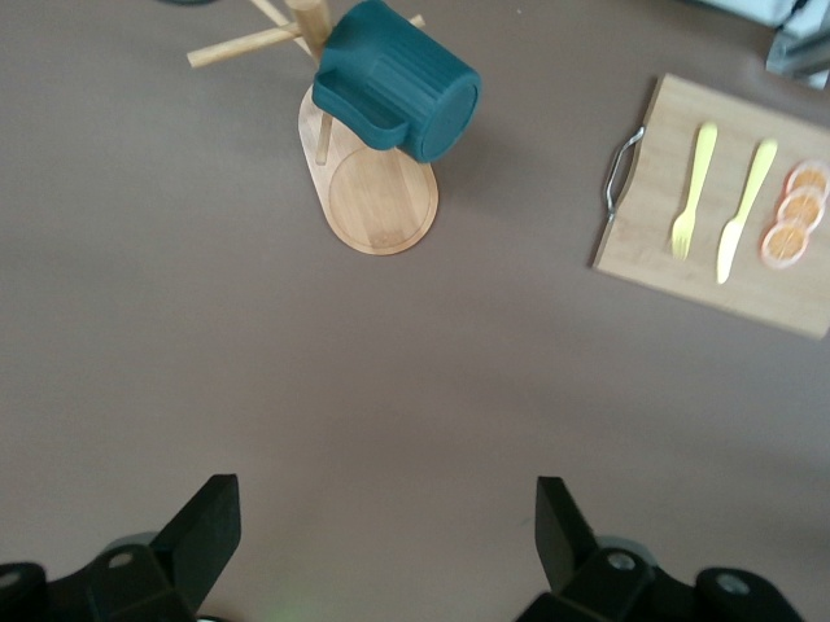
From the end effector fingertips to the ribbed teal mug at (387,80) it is 28.1 cm.
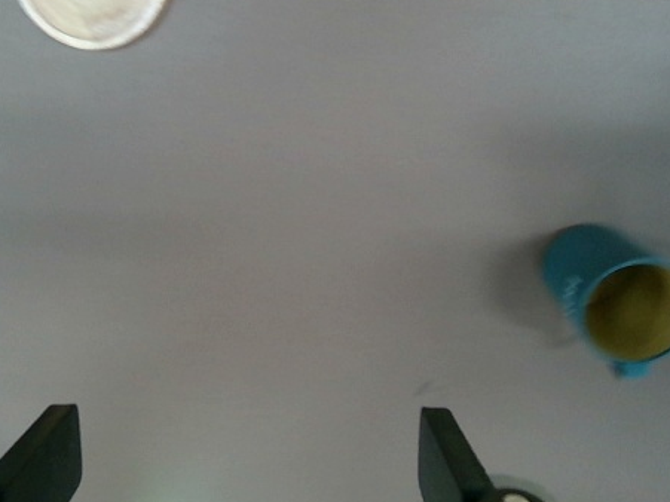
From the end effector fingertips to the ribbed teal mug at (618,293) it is 42.5 cm.
